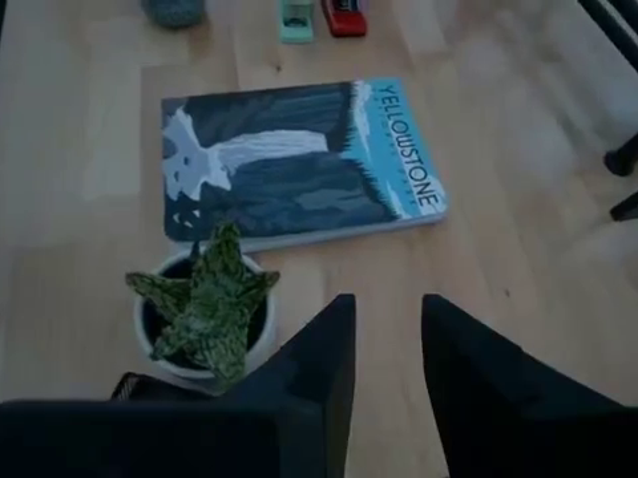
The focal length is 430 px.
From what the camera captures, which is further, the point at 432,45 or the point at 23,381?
the point at 432,45

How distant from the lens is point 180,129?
0.374 meters

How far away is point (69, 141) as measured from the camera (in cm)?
36.4

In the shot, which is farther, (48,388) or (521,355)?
(48,388)

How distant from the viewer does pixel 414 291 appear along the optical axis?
323 mm

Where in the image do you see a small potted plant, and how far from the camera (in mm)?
(205, 312), 225 mm

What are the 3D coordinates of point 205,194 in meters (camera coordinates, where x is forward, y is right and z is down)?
(0.349, -0.089, -0.035)

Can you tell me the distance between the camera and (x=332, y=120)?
388mm

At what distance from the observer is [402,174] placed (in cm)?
36.6

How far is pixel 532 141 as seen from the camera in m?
0.393

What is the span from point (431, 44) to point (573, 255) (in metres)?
0.254

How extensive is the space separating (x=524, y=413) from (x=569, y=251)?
33.9cm

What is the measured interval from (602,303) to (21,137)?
1.584ft

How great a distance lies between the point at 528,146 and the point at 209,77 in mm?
301

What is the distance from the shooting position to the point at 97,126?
37.1 cm

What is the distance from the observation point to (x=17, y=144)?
0.359 m

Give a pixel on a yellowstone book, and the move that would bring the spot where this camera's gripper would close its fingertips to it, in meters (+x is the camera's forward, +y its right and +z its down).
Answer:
(297,158), offset (0.261, -0.035, -0.087)

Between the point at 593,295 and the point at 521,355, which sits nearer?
the point at 521,355

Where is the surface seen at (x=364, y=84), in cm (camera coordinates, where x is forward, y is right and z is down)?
(40.9, 4.4, -14.7)
